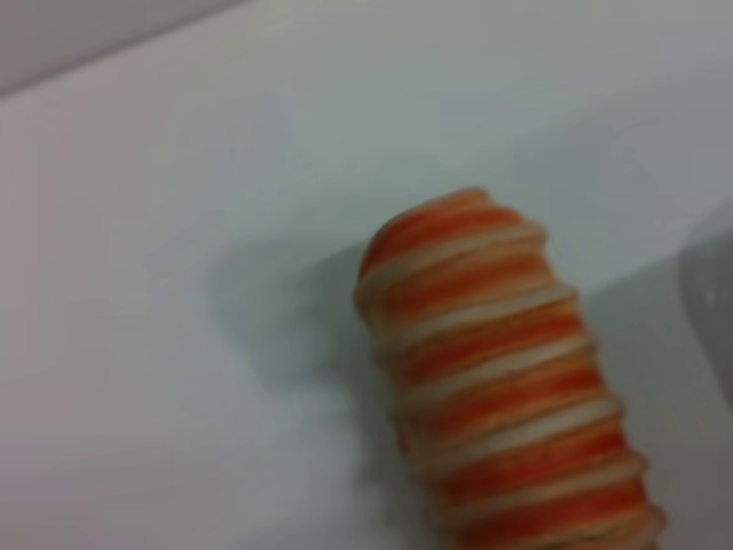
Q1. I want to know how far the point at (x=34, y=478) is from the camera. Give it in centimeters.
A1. 22cm.

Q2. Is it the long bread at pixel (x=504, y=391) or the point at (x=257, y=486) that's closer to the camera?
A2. The long bread at pixel (x=504, y=391).

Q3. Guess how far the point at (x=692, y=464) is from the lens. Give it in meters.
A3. 0.22m.

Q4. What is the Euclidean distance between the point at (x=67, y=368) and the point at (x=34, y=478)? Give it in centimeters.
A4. 4cm.

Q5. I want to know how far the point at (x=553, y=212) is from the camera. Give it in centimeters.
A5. 25cm.

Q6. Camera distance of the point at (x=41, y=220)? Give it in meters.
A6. 0.26m.

